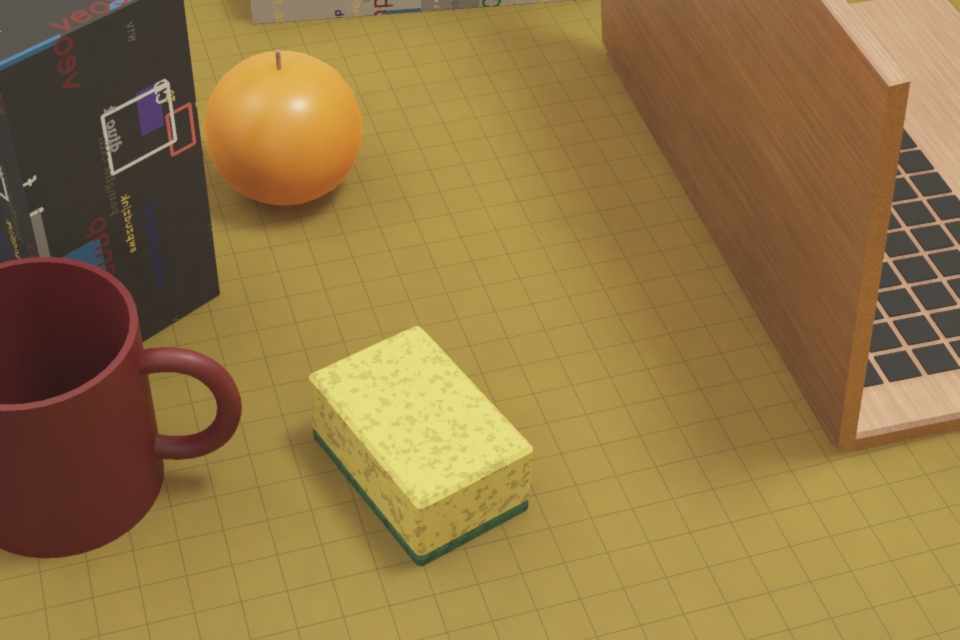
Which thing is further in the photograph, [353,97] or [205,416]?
[353,97]

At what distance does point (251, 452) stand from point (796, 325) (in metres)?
0.244

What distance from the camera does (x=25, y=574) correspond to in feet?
2.001

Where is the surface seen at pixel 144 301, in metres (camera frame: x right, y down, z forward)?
(-0.151, -0.008, 0.689)

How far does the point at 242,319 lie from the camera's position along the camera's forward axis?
71.7 cm

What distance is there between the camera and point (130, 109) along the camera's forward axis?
62.3cm

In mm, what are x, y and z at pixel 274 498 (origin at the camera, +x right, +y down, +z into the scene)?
(-86, 75, 641)

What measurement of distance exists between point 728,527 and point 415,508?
0.447 feet

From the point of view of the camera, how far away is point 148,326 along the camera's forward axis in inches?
27.56

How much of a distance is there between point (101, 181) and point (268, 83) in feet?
0.417

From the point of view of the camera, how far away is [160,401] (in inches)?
26.70

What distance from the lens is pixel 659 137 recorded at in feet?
2.656

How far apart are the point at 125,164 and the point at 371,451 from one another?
15.9 cm

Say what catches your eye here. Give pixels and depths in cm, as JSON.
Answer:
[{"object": "mug", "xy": [96, 429], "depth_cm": 57.8}, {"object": "laptop", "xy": [820, 184], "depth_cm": 60.5}]

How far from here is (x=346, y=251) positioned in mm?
753

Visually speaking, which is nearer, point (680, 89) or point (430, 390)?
point (430, 390)

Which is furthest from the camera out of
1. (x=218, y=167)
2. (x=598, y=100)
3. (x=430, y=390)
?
(x=598, y=100)

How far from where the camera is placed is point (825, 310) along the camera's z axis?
2.081ft
